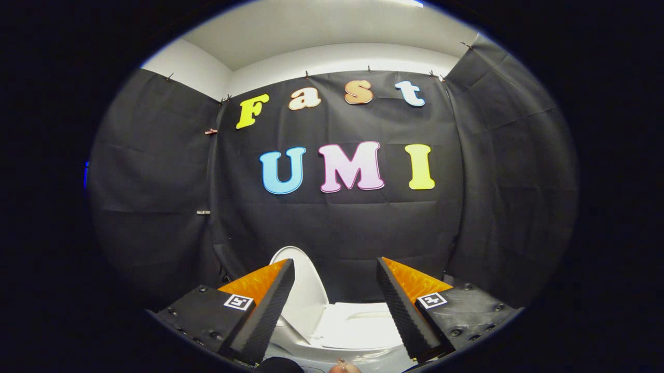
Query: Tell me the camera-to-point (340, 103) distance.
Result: Approx. 1019 mm.
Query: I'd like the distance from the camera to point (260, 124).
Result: Approx. 1069 mm.
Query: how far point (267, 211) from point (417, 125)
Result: Approx. 1166 mm.
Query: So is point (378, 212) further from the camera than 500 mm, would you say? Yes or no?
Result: Yes.
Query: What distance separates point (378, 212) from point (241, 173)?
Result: Approx. 950 mm.
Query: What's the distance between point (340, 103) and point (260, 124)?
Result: Approx. 606 mm.
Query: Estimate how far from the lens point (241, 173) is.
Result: Approx. 1052 mm.
